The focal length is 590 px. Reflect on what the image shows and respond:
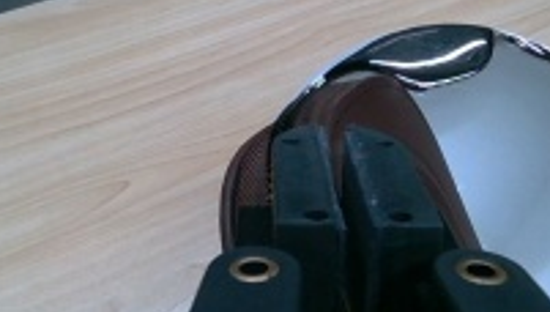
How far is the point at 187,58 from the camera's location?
0.362m

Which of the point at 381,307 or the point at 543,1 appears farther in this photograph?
the point at 543,1

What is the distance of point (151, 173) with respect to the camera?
0.308 metres

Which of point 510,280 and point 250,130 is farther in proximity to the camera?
point 250,130

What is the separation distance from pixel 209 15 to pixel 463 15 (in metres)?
0.166

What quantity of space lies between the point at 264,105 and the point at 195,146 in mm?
47

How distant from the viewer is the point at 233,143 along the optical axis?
1.047 ft

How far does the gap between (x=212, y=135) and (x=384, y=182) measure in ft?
0.788

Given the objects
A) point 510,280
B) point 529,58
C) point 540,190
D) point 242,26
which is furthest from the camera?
point 242,26

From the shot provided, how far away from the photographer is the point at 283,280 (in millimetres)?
70

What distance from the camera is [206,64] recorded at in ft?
1.177

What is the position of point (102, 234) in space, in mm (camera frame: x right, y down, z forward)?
(-83, 37, 286)

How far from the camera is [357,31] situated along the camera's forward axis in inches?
14.79

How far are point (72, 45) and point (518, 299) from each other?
1.163 feet

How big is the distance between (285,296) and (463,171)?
0.190 metres

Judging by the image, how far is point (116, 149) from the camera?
31.9 centimetres

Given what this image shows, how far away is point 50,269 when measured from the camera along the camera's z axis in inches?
10.79

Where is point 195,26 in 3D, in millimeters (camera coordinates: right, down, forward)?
(-52, -84, 382)

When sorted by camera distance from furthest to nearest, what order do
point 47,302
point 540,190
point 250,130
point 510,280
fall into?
point 250,130 → point 47,302 → point 540,190 → point 510,280

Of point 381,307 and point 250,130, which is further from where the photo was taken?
point 250,130

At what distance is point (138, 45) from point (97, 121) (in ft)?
0.215

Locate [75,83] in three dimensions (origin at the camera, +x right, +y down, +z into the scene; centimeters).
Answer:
(-11.9, -4.3, 35.0)

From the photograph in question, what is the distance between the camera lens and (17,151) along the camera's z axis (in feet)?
1.042
